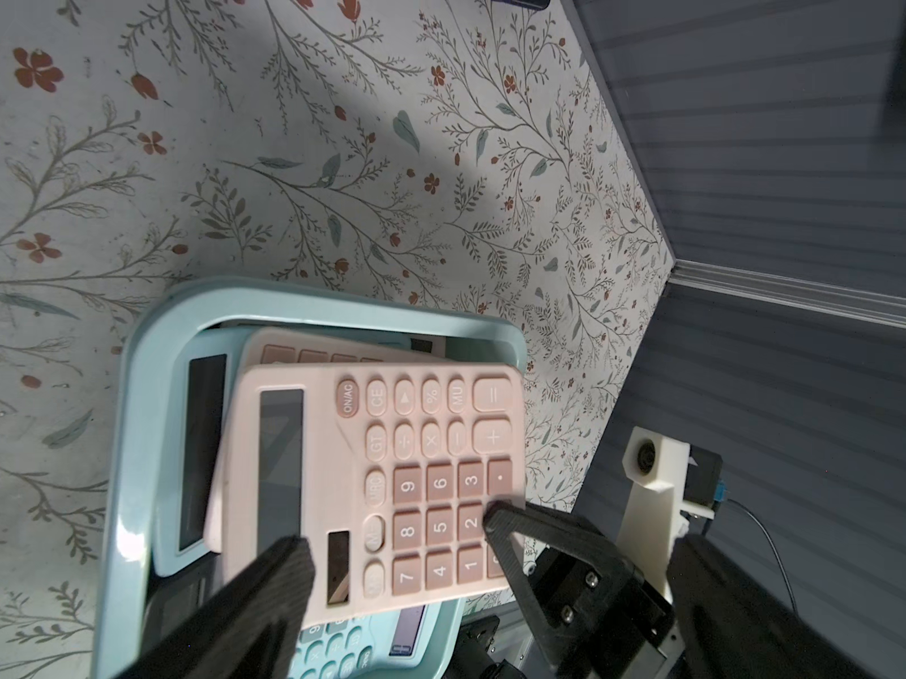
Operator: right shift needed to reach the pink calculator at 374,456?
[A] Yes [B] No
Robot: B
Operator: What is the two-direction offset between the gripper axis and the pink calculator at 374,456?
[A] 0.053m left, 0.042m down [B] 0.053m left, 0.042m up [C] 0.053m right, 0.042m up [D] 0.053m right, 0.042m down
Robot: A
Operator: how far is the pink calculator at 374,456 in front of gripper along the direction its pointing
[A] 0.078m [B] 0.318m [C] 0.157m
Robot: A
